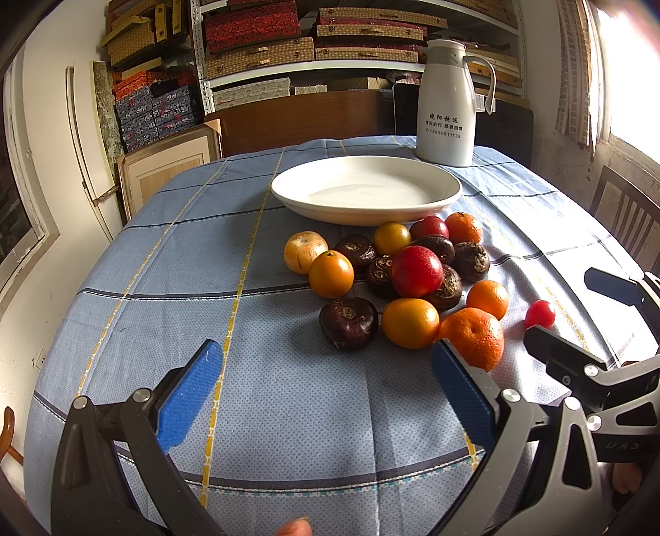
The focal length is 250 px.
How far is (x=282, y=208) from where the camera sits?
35.1 centimetres

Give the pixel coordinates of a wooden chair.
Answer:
[627, 215]

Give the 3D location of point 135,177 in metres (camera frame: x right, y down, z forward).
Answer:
(-1.028, -0.505, 1.012)

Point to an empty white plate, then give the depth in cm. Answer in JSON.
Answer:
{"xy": [365, 189], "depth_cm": 36.9}

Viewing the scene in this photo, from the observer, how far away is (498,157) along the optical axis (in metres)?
0.506

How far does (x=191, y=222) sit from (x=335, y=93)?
3.490 ft

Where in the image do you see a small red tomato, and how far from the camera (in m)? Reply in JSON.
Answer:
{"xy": [539, 314], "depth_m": 0.148}

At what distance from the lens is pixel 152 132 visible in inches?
40.28

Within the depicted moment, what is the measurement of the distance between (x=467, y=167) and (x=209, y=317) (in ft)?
1.882

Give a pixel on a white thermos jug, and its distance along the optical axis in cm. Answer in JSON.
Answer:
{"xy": [448, 105], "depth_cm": 39.5}

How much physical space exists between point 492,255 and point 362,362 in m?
0.193

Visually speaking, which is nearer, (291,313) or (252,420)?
(252,420)

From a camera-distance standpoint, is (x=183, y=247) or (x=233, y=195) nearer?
(x=183, y=247)

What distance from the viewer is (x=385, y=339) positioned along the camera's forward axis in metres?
0.176

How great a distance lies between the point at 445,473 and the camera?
0.097 meters

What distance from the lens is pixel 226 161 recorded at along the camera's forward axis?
605 millimetres

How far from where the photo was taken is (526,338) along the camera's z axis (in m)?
0.103

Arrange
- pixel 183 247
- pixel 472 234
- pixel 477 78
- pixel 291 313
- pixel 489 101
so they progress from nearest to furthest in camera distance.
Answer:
pixel 291 313, pixel 472 234, pixel 183 247, pixel 489 101, pixel 477 78

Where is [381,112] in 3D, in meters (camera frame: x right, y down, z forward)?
(0.281, -0.801, 1.083)

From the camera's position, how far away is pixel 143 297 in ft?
0.747

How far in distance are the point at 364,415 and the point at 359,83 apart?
4.574 feet
